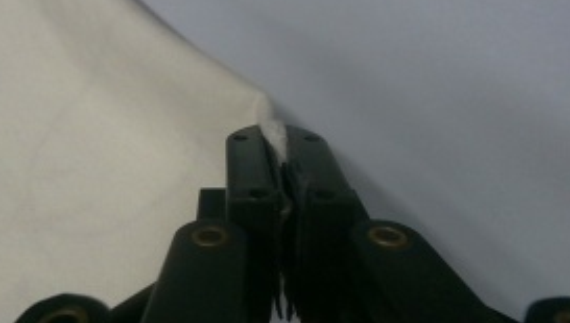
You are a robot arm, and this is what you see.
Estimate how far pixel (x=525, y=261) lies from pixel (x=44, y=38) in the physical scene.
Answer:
They're about 17 cm apart.
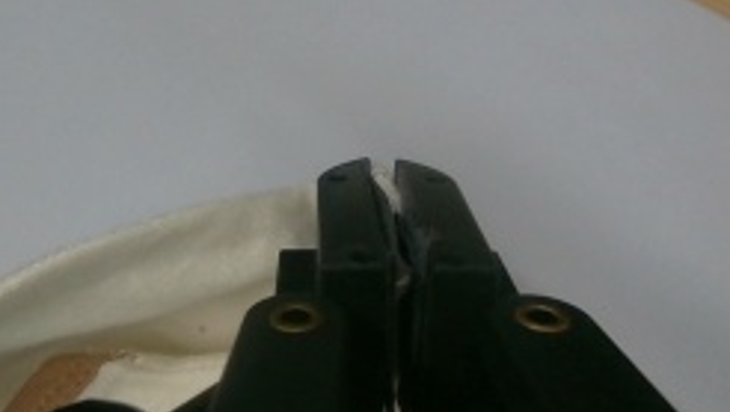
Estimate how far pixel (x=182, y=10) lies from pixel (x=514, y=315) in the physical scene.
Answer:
They're about 25 cm apart.
